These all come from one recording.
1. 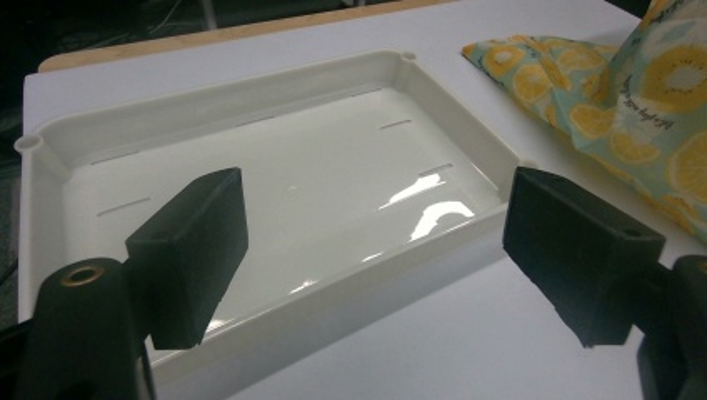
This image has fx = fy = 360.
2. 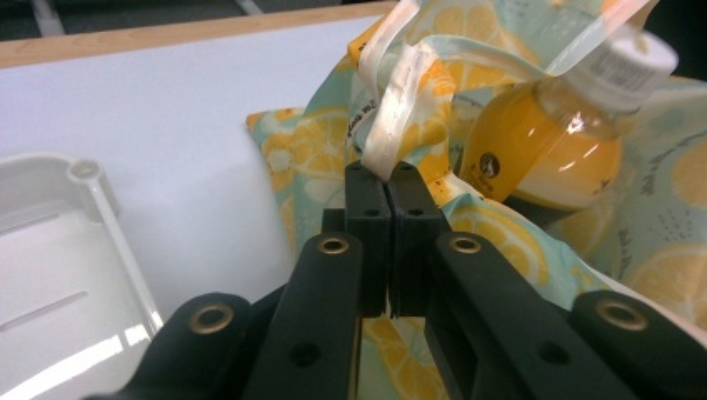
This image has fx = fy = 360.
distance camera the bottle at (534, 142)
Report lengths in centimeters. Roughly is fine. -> About 13 centimetres
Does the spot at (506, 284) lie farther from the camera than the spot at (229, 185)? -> No
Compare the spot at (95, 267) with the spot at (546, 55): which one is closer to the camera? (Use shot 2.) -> The spot at (546, 55)
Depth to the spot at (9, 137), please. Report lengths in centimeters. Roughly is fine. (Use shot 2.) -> About 23 centimetres
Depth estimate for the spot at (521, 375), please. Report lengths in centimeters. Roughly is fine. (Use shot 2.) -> About 5 centimetres
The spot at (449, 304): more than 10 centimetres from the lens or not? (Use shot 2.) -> No
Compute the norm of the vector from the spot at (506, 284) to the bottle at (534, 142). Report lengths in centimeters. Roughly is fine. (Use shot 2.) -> About 9 centimetres
